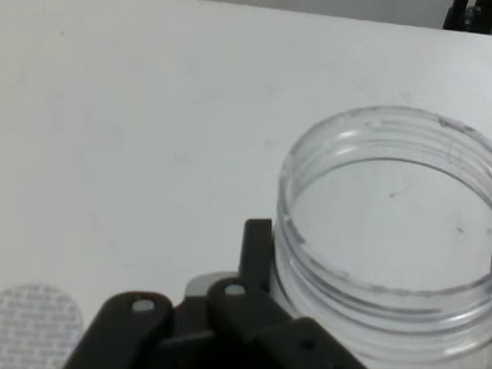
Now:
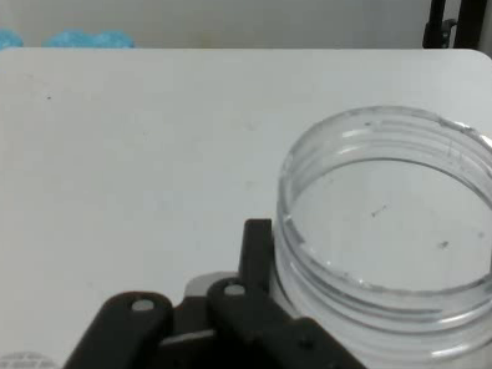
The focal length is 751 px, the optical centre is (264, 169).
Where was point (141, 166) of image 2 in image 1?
[155, 115]
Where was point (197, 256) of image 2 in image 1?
[209, 212]
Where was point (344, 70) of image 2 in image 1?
[369, 43]
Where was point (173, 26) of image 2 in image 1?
out of view
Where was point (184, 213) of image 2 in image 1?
[198, 168]
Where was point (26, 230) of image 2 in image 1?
[32, 165]
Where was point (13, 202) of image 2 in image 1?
[19, 136]
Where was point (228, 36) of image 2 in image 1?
[239, 0]
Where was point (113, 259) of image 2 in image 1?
[122, 206]
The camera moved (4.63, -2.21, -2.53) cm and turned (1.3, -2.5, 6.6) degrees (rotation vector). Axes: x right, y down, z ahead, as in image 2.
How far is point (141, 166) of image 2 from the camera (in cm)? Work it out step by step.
Match in image 1: (155, 115)
Lens distortion: small
With the camera's turn undone = (155, 115) rotated by (-1.3, 2.5, -6.6) degrees = (184, 143)
Disparity in x = 184 - 141 = 43 px
Pixels from centre = 184 - 264 = -80 px
Depth = (focal length × move right - pixels from centre × move ahead) / disparity = (751 × 4.63 - (-80) × (-2.53)) / 43 = (3477.13 - 202.4) / 43 = 3274.73 / 43 = 76.2 cm
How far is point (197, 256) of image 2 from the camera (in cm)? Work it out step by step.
Match in image 1: (209, 212)
Lens distortion: small
With the camera's turn undone = (209, 212) rotated by (-1.3, 2.5, -6.6) degrees = (248, 233)
Disparity in x = 248 - 197 = 51 px
Pixels from centre = 248 - 264 = -16 px
Depth = (focal length × move right - pixels from centre × move ahead) / disparity = (751 × 4.63 - (-16) × (-2.53)) / 51 = (3477.13 - 40.48) / 51 = 3436.65 / 51 = 67.4 cm
